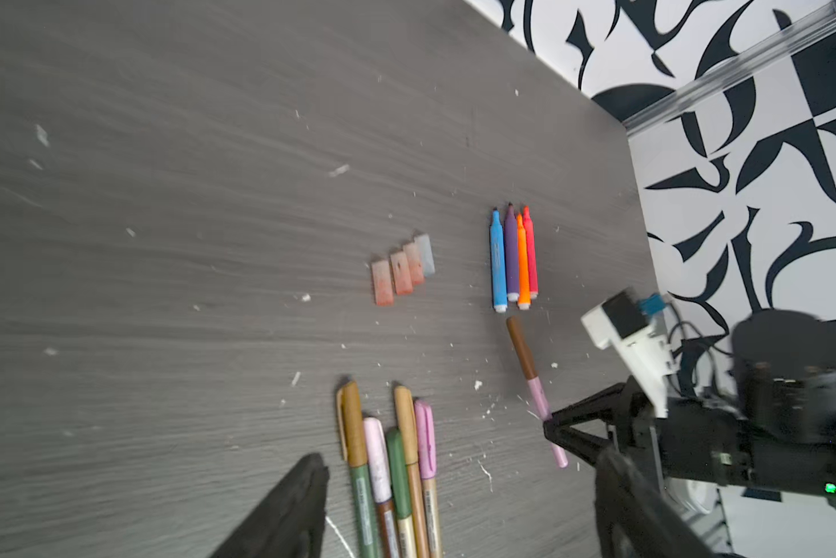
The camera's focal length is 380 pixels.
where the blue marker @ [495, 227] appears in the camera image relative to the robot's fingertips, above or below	above
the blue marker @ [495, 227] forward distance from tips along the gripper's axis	370mm
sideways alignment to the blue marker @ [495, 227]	right: 51mm
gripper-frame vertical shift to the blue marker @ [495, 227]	down: 89mm
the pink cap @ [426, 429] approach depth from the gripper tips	171mm
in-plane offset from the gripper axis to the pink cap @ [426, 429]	left: 23mm; down: 182mm
